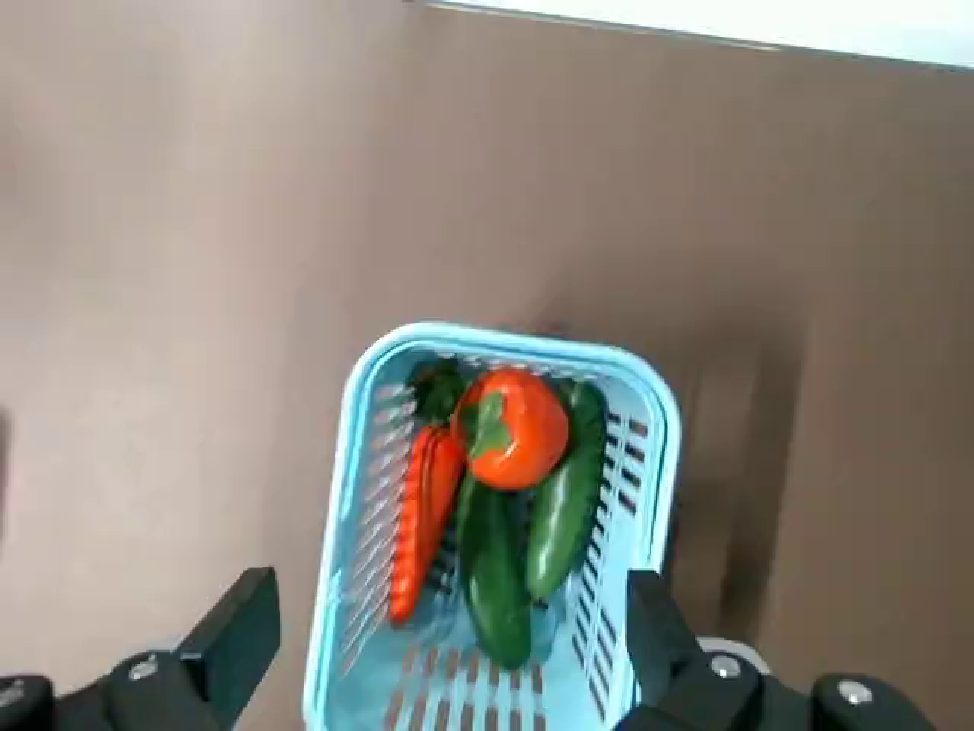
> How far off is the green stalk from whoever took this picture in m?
0.425 meters from the camera.
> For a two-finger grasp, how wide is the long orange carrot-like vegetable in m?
About 0.037 meters, judging by the image.
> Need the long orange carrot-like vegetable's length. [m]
Somewhere around 0.168 meters.
